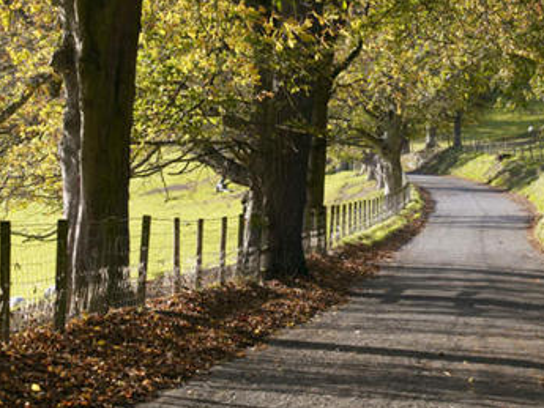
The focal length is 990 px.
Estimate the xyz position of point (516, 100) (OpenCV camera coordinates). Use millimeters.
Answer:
(9173, -3900, 36689)

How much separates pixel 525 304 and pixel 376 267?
7773mm

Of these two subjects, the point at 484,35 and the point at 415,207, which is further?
the point at 415,207

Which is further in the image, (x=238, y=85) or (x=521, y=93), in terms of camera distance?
(x=521, y=93)

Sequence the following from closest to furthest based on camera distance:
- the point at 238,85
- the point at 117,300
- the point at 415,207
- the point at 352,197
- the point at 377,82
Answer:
1. the point at 117,300
2. the point at 238,85
3. the point at 377,82
4. the point at 415,207
5. the point at 352,197

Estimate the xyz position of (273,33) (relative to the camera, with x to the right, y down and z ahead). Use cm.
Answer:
(2, -265, 1522)

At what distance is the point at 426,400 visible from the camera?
9594mm

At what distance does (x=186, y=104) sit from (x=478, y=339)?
301 inches

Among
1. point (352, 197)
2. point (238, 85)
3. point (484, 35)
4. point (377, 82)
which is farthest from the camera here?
point (352, 197)

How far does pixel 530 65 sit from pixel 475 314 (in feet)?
50.8

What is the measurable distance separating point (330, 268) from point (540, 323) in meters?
7.73

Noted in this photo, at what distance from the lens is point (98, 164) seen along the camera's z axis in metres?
12.4

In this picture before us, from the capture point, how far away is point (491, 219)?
4480 centimetres

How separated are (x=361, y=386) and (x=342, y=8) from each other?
22.6 feet

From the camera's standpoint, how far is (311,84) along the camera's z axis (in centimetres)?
1900

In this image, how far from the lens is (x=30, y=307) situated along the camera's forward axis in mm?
12449

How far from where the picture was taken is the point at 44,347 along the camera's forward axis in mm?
10134

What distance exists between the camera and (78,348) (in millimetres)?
10382

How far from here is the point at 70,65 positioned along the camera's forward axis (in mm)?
13265

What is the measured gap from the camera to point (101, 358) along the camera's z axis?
10.2 metres

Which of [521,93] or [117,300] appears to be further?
[521,93]

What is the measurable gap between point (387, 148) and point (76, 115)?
41017mm

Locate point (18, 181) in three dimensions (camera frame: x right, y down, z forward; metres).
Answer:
(-5.01, -0.46, 19.79)
